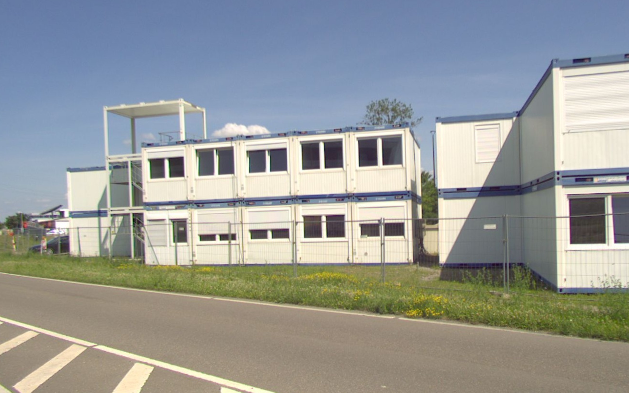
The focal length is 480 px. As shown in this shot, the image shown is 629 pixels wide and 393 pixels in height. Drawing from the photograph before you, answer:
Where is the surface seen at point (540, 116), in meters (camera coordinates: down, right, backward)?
(-2.21, 6.41, -13.45)

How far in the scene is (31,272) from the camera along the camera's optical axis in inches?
705

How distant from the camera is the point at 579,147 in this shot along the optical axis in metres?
11.3

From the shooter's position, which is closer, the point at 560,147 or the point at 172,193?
the point at 560,147

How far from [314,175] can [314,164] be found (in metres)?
3.00

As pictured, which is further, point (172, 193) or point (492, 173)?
point (172, 193)

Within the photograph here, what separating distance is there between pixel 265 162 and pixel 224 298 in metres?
13.7

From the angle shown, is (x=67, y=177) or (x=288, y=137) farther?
(x=67, y=177)

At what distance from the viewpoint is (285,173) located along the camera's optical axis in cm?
2052

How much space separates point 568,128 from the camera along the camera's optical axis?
11435 millimetres

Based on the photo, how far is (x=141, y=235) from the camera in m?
27.5

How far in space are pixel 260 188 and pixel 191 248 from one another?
4.19m

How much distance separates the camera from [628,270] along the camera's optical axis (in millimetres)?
10916

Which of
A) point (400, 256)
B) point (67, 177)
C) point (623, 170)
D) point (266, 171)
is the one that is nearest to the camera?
point (623, 170)

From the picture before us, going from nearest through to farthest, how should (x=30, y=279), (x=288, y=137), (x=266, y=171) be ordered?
(x=30, y=279), (x=288, y=137), (x=266, y=171)

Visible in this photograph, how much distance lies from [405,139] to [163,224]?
37.5 ft

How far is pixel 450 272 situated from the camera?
1674 cm

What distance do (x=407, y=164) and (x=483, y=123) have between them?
3.21 meters

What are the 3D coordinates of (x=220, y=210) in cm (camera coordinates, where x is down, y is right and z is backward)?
(61, -412, -2131)

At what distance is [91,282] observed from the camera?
567 inches

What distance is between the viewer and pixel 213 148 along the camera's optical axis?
21539mm

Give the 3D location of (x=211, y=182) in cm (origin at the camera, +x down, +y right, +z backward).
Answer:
(-59, -452, -2147)

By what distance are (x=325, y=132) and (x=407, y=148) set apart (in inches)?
138
